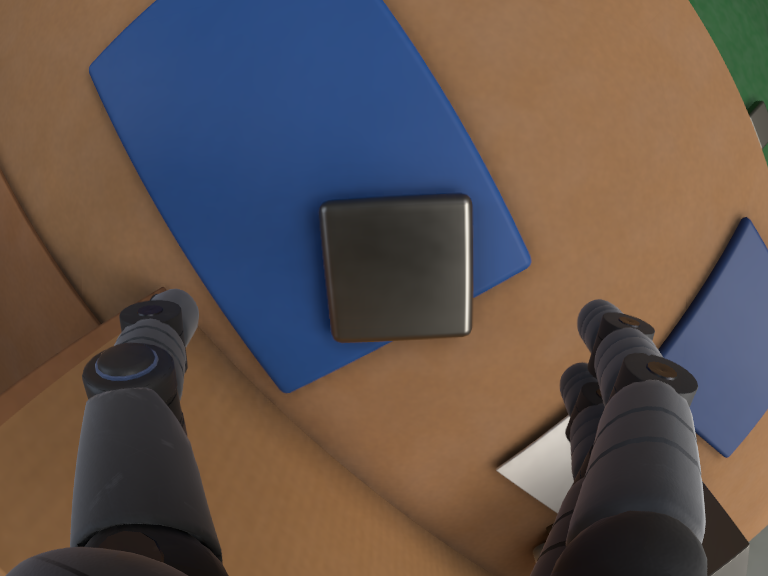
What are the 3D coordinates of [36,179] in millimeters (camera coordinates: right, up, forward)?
(-306, 95, 231)

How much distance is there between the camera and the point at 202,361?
0.805 ft

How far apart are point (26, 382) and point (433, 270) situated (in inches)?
8.91

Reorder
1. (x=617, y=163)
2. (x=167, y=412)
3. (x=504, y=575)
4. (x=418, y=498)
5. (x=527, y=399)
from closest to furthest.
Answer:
(x=167, y=412) → (x=617, y=163) → (x=527, y=399) → (x=418, y=498) → (x=504, y=575)

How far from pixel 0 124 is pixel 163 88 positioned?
22.5cm

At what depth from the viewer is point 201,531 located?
0.167 ft

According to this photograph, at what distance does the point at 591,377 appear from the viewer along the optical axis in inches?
5.57

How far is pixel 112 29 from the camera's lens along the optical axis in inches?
7.71

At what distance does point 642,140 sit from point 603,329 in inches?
7.34

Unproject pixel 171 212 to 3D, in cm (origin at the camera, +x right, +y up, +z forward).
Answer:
(-14.2, 5.1, 22.8)

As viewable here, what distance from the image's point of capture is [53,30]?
7.49 inches

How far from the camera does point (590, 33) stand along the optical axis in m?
0.195

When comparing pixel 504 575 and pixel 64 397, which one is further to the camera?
pixel 504 575

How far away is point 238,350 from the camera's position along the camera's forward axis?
0.271 meters

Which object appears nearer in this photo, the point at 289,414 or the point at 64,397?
the point at 64,397

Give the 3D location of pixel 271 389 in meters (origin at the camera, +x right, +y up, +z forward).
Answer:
(-0.087, -0.078, 0.281)

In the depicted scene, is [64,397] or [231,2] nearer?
[64,397]

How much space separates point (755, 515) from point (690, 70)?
0.737 meters

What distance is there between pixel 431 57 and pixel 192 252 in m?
0.200

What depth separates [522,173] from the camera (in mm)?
228

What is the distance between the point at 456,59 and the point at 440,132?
5.3cm

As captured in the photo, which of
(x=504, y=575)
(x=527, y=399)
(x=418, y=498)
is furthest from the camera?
(x=504, y=575)

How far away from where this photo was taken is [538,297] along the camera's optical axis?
25.3cm
